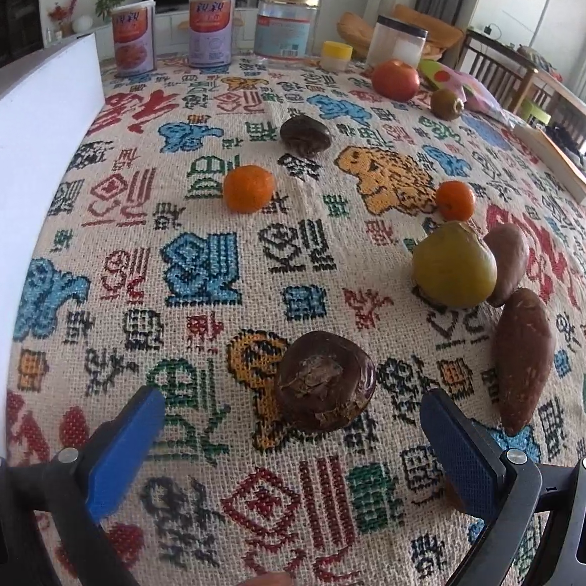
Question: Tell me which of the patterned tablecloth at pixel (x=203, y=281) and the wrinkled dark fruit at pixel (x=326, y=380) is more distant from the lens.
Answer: The patterned tablecloth is further away.

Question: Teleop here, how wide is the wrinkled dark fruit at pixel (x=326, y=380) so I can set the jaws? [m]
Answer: It's about 0.040 meters across.

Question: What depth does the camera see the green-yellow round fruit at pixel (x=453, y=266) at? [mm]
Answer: 143 millimeters or so.

